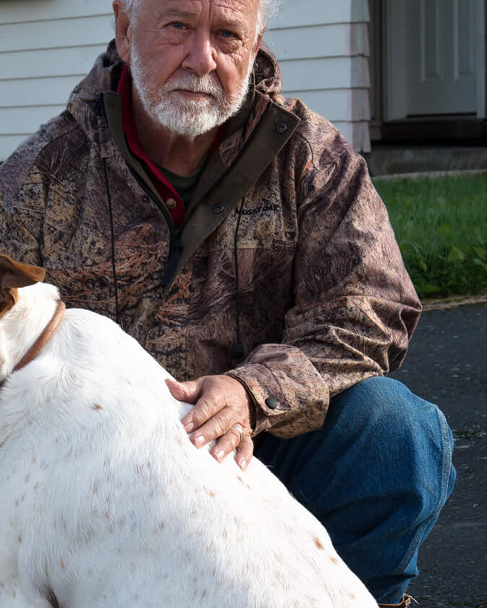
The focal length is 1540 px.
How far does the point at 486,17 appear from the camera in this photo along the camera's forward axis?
11888 millimetres

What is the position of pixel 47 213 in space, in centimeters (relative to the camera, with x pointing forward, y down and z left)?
(326, -19, 41)

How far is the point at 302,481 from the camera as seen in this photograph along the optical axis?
10.2 feet

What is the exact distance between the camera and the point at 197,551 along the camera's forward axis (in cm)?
250

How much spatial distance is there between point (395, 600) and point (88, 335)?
0.85m

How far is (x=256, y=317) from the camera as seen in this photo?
3.25m

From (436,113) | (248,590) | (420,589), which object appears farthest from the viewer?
(436,113)

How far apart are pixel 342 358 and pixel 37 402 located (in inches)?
26.4

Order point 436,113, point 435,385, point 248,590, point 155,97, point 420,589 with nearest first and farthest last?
point 248,590
point 155,97
point 420,589
point 435,385
point 436,113

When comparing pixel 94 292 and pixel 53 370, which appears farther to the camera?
pixel 94 292

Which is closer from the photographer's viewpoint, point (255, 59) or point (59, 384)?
point (59, 384)

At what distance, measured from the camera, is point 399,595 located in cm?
310

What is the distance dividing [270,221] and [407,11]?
999 centimetres

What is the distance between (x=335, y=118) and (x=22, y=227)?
7.97 metres

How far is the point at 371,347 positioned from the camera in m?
3.11

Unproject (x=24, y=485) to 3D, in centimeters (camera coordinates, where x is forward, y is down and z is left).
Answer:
(263, 31, 38)

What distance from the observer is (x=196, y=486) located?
2.56 metres

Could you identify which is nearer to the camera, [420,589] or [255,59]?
[255,59]

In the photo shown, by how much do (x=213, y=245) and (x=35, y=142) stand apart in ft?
1.50

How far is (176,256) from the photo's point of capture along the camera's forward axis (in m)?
3.18

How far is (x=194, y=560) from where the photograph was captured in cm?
249

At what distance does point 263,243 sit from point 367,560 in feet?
2.22

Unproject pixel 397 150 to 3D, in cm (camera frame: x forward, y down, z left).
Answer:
(1174, -115, -115)
